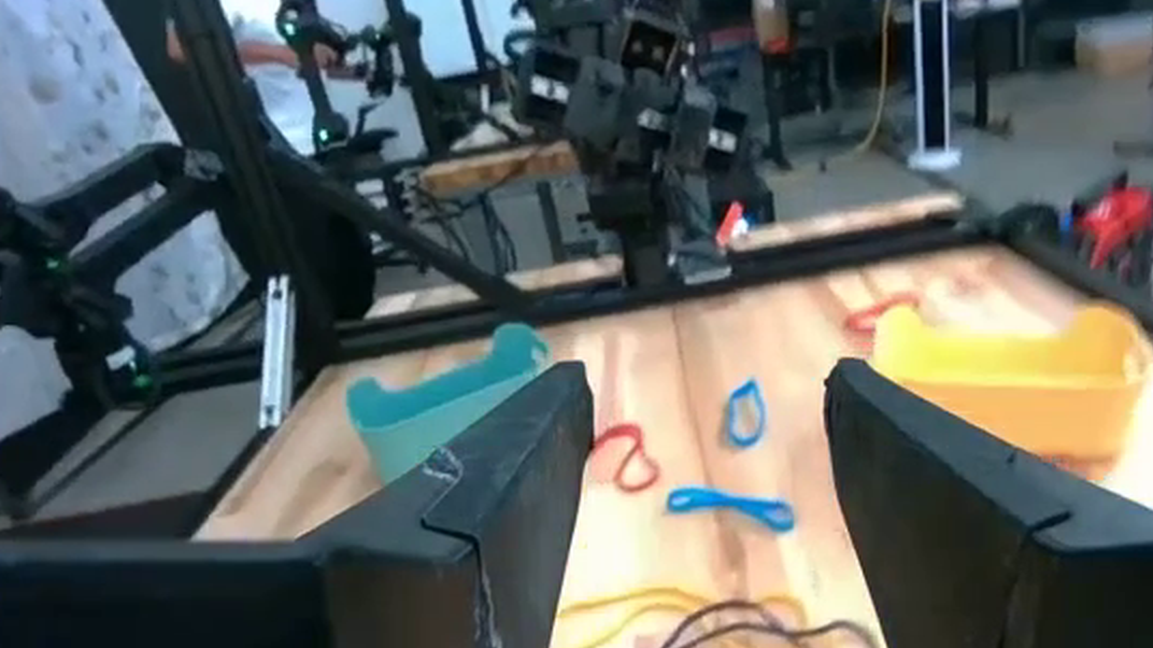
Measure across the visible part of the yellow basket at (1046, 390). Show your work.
Actual size ≈ 15.7 cm
Edge pixels: (900, 308), (1134, 406)
Size in pixels = √((1134 − 900)² + (406 − 308)²) = 254 px
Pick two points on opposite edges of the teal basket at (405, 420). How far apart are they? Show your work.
Actual size ≈ 14.7 cm
Edge pixels: (361, 438), (545, 342)
Size in pixels = √((545 − 361)² + (438 − 342)²) = 208 px
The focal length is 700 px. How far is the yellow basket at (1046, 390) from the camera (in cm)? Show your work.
Depth = focal length × actual size / size in pixels = 700 × 15.7 / 254 = 43.3 cm
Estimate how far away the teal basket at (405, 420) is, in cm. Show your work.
Depth = focal length × actual size / size in pixels = 700 × 14.7 / 208 = 49.5 cm
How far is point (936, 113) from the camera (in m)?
3.655
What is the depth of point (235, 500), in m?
0.475
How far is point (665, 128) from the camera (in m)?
0.556
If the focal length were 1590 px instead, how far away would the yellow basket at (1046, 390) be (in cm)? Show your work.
Depth = focal length × actual size / size in pixels = 1590 × 15.7 / 254 = 98.3 cm
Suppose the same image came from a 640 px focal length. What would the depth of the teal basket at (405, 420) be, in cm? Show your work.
Depth = focal length × actual size / size in pixels = 640 × 14.7 / 208 = 45.2 cm
